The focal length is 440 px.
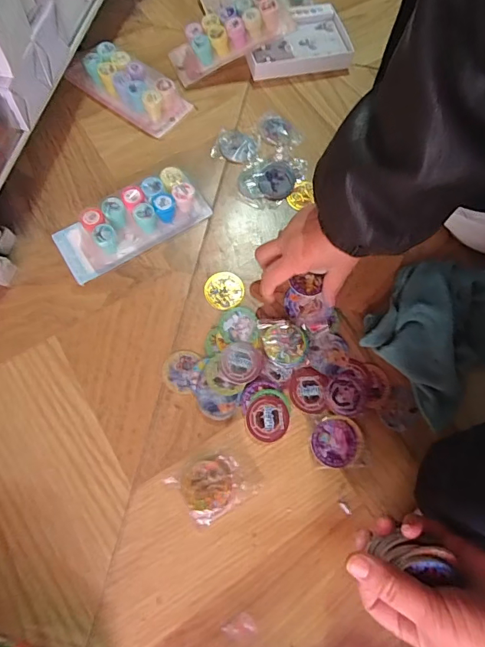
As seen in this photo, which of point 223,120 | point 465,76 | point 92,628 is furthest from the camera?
point 223,120

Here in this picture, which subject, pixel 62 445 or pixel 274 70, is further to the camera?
pixel 274 70

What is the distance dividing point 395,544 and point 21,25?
22.26 inches

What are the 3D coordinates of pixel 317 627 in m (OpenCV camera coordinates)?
(0.067, 0.266, 0.421)

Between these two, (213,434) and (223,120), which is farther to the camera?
(223,120)

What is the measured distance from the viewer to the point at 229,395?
462mm

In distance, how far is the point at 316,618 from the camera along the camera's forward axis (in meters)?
0.42

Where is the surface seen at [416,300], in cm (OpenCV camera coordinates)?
(19.2, -2.8, 48.2)

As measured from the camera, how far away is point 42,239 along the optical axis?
511mm

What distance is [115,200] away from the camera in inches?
19.31

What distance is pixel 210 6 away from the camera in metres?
0.64

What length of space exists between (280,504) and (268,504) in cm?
1.2

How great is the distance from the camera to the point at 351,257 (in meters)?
0.42

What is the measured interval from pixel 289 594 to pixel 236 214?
40.0cm

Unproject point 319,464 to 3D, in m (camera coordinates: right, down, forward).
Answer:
(0.078, 0.139, 0.459)

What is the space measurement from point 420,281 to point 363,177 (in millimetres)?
199

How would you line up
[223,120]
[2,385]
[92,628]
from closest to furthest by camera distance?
1. [92,628]
2. [2,385]
3. [223,120]

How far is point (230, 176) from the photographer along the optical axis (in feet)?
1.83

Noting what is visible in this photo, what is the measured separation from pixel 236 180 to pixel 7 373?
34.8 centimetres

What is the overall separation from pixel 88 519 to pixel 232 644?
16.5 cm

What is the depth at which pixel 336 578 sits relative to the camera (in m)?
0.43

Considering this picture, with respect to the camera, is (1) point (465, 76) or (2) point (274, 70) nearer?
(1) point (465, 76)

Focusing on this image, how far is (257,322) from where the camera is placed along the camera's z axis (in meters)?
0.49
